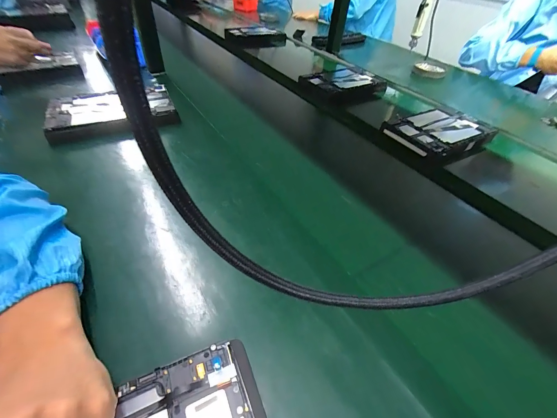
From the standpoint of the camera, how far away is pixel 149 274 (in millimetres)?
326

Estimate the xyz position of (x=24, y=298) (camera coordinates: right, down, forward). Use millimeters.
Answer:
(-218, 77, 229)

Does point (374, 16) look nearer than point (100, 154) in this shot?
No

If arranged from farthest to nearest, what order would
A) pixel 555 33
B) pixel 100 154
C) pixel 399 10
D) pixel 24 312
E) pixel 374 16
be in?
pixel 399 10
pixel 374 16
pixel 555 33
pixel 100 154
pixel 24 312

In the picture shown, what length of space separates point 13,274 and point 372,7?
1.721m

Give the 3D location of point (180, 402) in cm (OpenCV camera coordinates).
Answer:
(-8.0, 15.8, 21.9)

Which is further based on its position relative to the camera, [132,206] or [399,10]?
[399,10]

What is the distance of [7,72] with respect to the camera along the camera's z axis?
64.5 cm

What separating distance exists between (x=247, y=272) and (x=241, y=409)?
0.189 metres

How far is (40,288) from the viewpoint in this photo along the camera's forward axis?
23.9 centimetres

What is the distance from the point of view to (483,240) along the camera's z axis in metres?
0.446

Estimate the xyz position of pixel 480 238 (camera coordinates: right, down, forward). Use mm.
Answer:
(340, 50, 448)

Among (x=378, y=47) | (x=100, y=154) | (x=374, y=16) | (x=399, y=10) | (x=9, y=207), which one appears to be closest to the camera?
(x=9, y=207)

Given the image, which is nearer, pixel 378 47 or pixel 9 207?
pixel 9 207

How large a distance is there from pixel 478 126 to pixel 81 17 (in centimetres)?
166.3

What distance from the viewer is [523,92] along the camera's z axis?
92.2 centimetres

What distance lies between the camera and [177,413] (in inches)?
8.44

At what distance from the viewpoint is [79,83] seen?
70.3cm

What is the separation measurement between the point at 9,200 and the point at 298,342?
33.6 centimetres

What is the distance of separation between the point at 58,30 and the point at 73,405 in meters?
1.303

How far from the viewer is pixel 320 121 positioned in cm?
96.7

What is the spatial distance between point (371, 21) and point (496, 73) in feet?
2.372

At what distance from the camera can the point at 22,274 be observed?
232 millimetres
